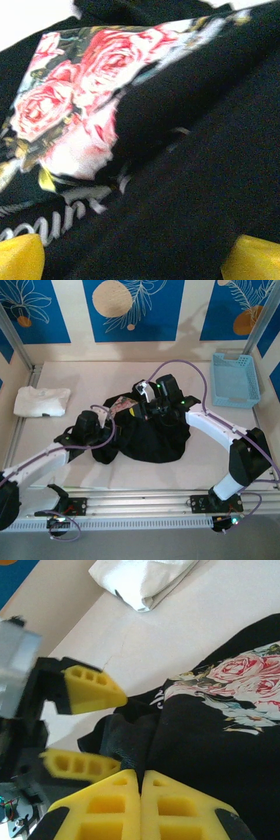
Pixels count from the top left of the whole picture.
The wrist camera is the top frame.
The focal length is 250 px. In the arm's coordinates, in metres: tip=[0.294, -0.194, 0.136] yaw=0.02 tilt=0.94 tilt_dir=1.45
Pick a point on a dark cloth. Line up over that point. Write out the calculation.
Dark cloth: pixel (210, 128)
Spot straight below the gripper: (131, 246)
Gap right in the image: about 0.024 m
Gap up in the image: about 0.038 m
Image right, in the arm's axes = (cos(yaw), sin(yaw)) = (cos(0.02), sin(0.02)) = (1.000, 0.020)
Image up, in the arm's axes = (-sin(yaw), cos(yaw)) = (-0.020, 1.000)
Move = gap right * image right + gap up * image up = 0.024 * (1.000, 0.020) + 0.038 * (-0.020, 1.000) = (0.023, 0.038) m
New position = tip + move = (0.294, -0.194) + (0.023, 0.038) = (0.317, -0.156) m
Distance to move = sqrt(0.023^2 + 0.038^2) = 0.044 m
Lined up before the move (within 0.02 m)? 0.044 >= 0.02, so no
